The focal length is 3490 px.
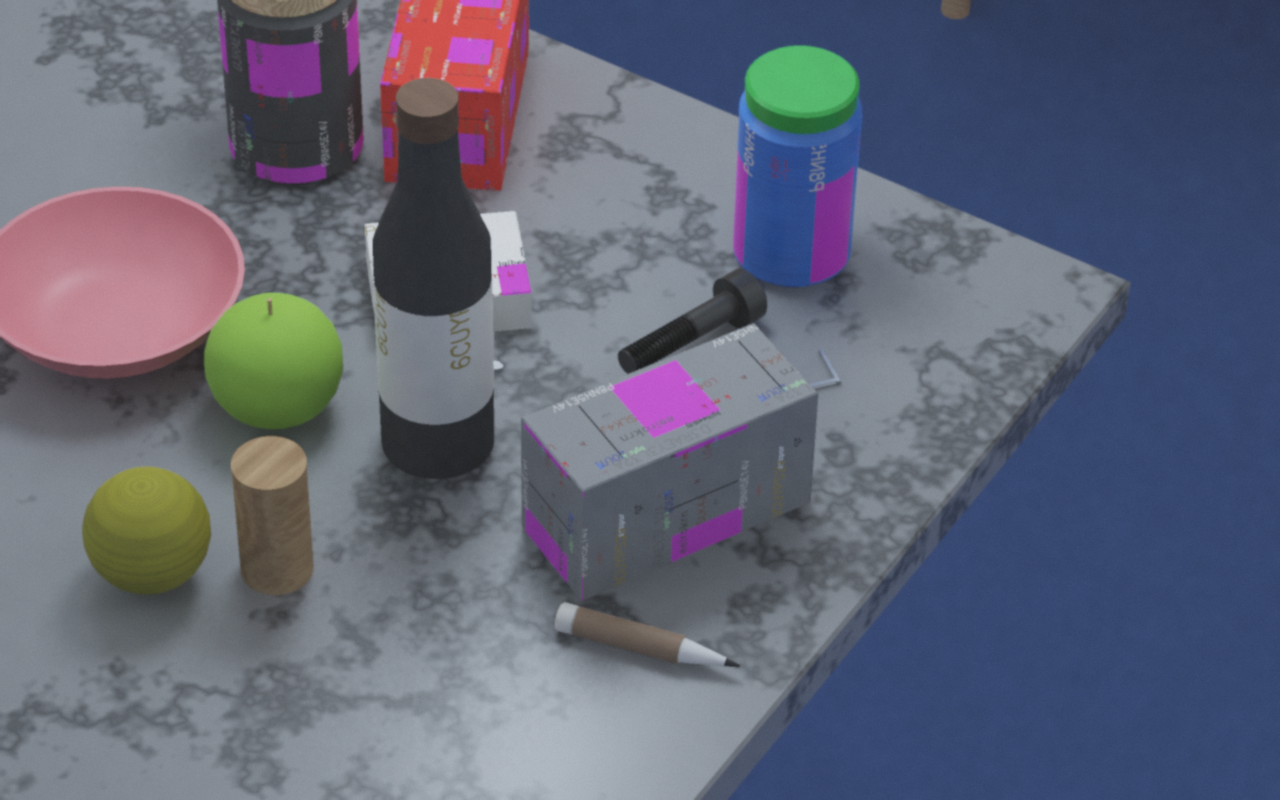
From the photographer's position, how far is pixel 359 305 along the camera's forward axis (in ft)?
6.295

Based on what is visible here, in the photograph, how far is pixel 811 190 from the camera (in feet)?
6.168

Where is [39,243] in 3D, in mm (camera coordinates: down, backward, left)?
(-86, -1915, 329)

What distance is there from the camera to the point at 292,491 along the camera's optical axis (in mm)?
1716

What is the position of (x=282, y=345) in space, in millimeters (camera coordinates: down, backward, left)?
(-28, -1803, 185)

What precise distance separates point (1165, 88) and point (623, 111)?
57.06 inches

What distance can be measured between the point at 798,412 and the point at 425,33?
0.364 m

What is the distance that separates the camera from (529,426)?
173.9cm

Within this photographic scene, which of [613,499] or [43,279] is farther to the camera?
[43,279]

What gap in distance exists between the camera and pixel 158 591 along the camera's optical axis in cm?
173.9

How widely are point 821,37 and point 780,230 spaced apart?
5.134 ft

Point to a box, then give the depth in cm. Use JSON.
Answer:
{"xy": [667, 460], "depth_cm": 172.7}

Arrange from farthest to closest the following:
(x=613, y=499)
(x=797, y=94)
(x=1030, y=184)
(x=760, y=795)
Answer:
1. (x=1030, y=184)
2. (x=760, y=795)
3. (x=797, y=94)
4. (x=613, y=499)

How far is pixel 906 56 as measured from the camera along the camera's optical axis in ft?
11.220

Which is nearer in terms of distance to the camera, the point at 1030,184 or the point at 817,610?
the point at 817,610

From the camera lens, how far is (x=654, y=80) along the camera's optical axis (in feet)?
11.108

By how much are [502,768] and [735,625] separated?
0.149m

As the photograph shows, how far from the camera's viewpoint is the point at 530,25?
3.445 meters

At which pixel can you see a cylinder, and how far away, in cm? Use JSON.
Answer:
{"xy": [272, 515], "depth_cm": 172.2}
